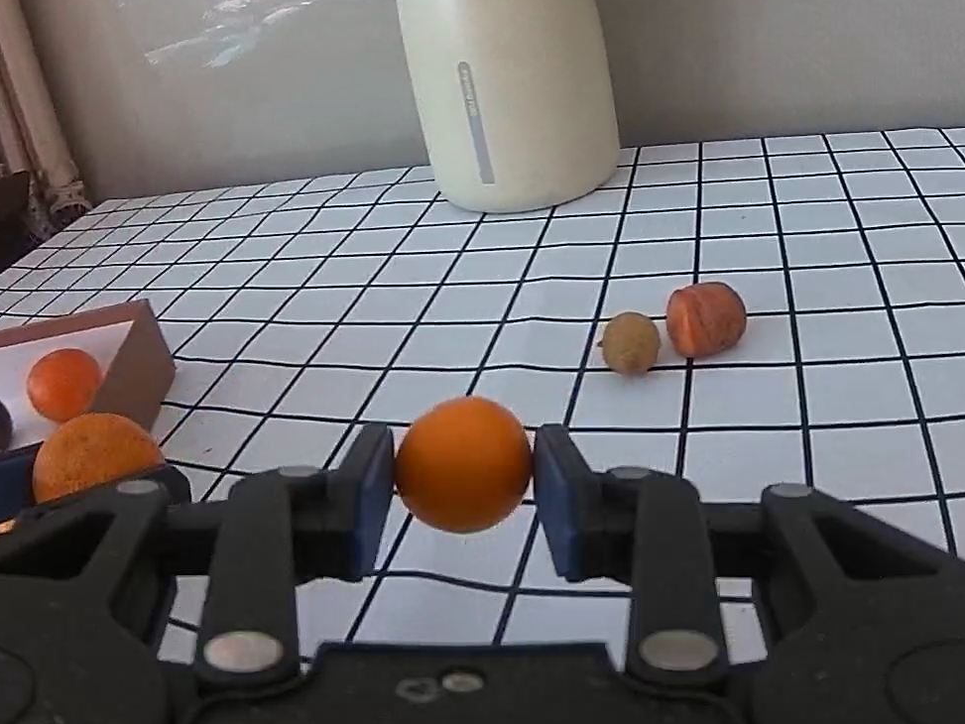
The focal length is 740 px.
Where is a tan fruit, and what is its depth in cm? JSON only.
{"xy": [631, 344], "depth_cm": 29.3}
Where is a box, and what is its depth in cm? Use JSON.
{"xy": [141, 361], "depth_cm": 33.8}
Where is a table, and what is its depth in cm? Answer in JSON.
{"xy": [879, 286], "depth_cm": 31.5}
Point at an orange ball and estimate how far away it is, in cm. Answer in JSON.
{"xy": [462, 477], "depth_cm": 13.0}
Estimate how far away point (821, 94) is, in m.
0.502
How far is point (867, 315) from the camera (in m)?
0.297
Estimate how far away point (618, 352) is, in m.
0.295
